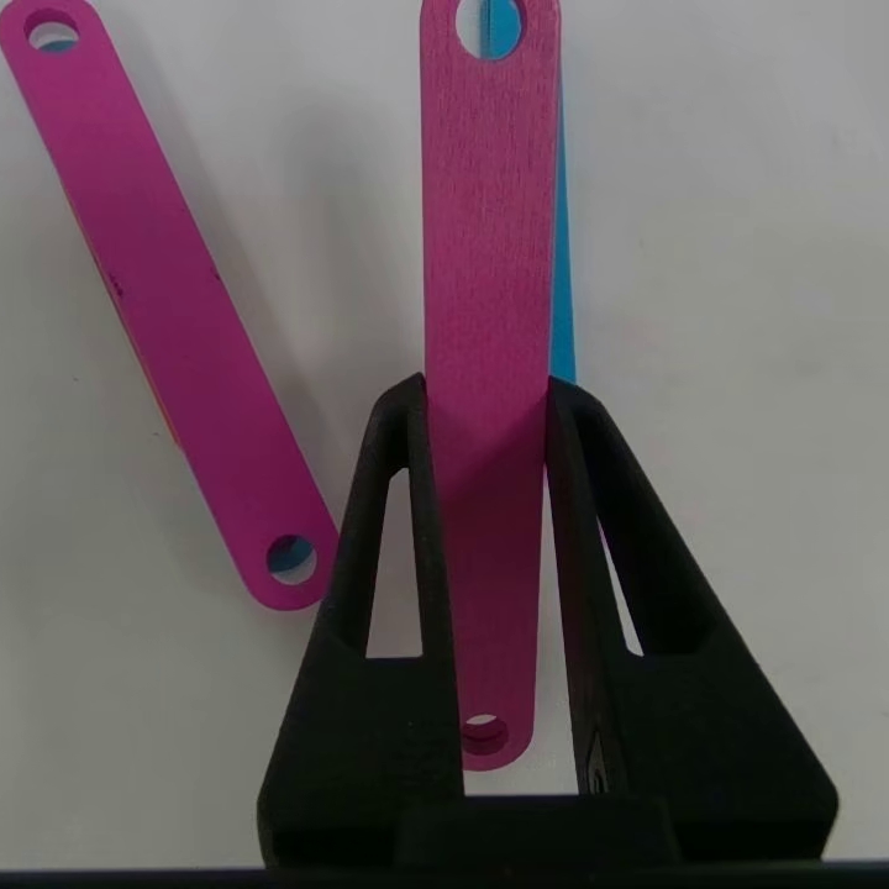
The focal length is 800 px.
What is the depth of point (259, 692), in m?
0.15
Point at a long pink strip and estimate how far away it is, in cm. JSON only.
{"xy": [490, 248], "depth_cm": 10.5}
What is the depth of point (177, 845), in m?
0.14
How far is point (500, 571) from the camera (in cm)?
12.2
